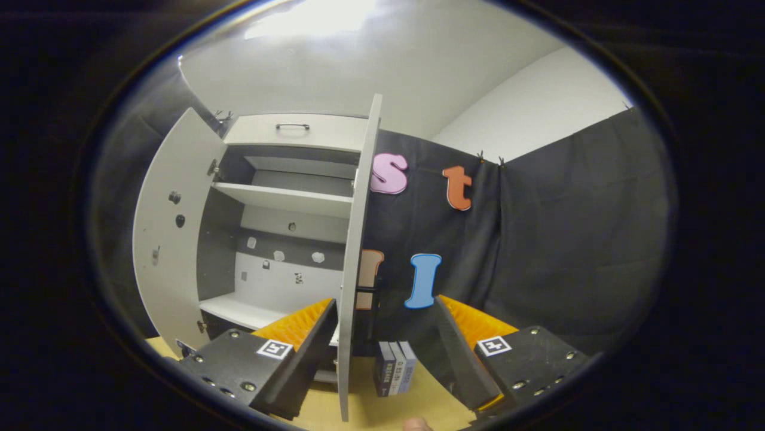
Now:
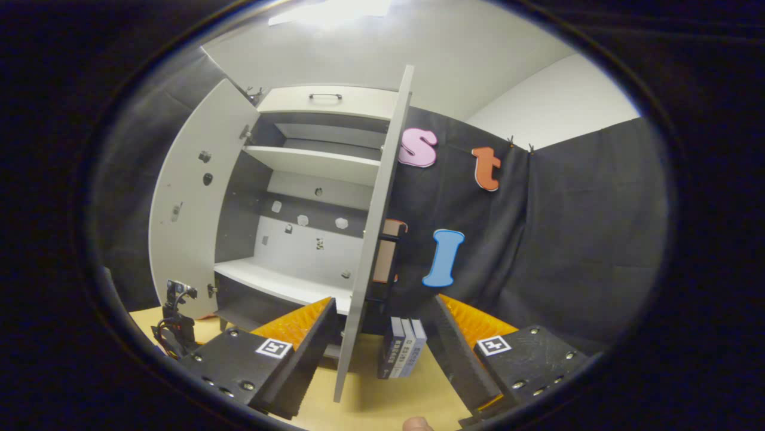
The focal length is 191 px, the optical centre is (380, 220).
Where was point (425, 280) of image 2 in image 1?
[407, 303]
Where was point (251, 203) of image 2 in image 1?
[226, 240]
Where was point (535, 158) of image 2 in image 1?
[506, 172]
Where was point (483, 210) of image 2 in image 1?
[458, 229]
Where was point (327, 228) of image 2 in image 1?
[304, 263]
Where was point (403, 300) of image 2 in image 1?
[388, 325]
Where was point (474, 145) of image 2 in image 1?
[444, 166]
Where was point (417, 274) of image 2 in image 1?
[399, 299]
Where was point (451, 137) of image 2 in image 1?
[421, 159]
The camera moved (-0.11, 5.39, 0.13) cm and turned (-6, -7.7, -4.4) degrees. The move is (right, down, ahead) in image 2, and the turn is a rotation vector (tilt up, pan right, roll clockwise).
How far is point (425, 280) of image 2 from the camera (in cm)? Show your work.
Same point in image 1: (407, 303)
Lens distortion: too large to triangulate
Estimated depth ≈ 85.6 cm
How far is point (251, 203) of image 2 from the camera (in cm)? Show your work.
Same point in image 1: (226, 240)
Lens distortion: too large to triangulate
Estimated depth ≈ 58.9 cm
